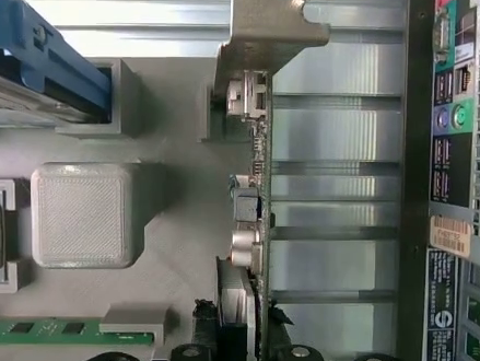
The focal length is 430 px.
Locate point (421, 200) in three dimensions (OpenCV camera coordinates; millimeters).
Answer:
(104, 12, 252)

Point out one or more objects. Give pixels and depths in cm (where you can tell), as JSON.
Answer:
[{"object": "graphics card", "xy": [254, 184]}, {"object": "green memory stick", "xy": [34, 329], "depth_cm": 23.6}]

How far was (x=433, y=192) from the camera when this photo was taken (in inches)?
9.75

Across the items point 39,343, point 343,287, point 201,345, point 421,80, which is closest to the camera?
point 201,345

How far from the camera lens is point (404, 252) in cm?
25.5

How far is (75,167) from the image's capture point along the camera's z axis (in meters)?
0.113

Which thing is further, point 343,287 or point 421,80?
point 343,287

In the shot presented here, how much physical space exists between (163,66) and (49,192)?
0.511 feet

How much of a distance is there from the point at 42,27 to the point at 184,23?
0.457ft

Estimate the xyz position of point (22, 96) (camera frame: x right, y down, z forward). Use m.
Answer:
(-0.072, -0.028, 0.138)

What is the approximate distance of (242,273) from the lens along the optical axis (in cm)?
14.7

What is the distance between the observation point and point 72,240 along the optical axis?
112 mm

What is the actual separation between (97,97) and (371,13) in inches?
6.72

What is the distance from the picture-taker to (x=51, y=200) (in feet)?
0.366

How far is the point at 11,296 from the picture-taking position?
0.815 ft

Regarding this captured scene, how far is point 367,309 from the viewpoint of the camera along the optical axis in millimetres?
271

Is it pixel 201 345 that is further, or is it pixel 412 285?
pixel 412 285

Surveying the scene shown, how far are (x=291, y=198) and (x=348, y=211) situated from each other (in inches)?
1.41
